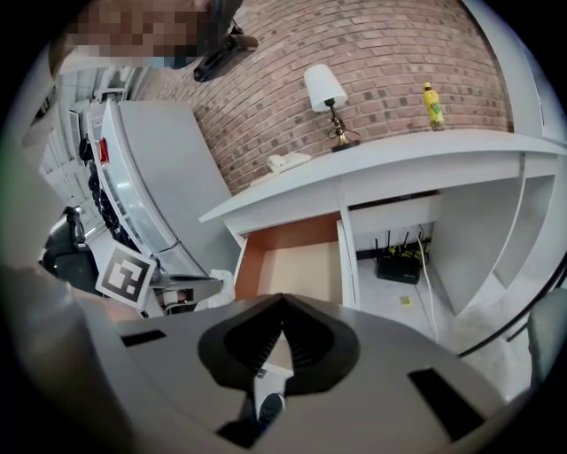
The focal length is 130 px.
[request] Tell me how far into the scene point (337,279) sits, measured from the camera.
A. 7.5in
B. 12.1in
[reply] B.
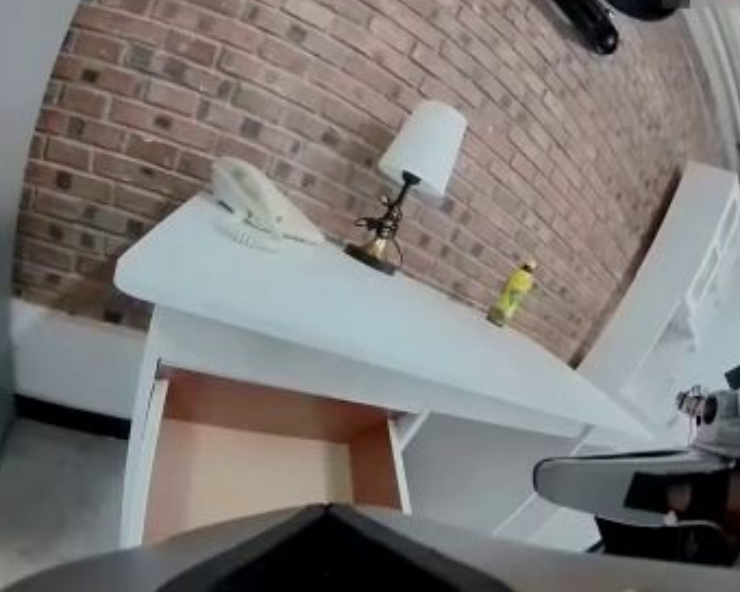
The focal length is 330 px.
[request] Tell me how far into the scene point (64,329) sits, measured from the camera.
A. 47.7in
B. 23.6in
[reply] B.
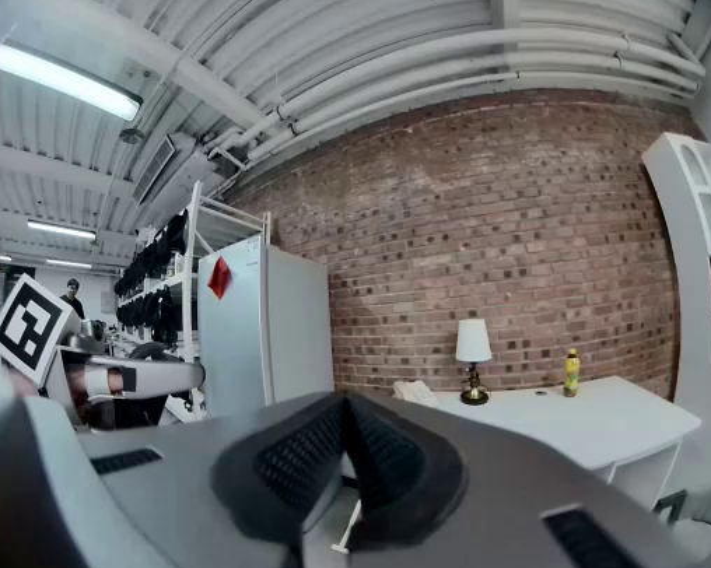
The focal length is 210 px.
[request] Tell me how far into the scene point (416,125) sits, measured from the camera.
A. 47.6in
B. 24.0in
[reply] A.
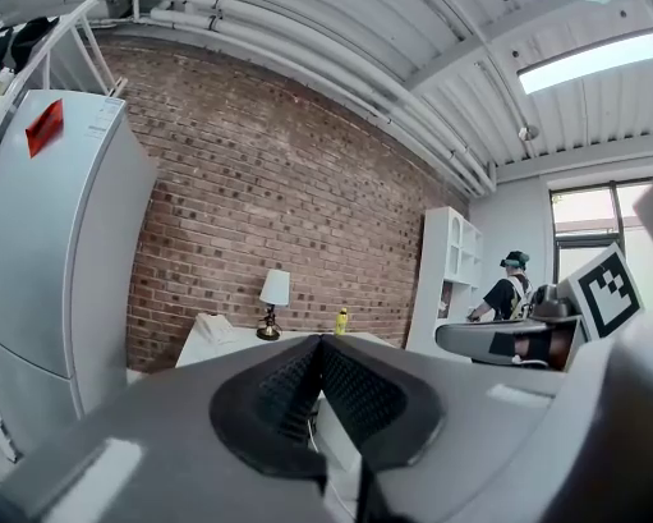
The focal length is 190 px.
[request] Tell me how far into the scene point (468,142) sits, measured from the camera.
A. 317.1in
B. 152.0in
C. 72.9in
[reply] C.
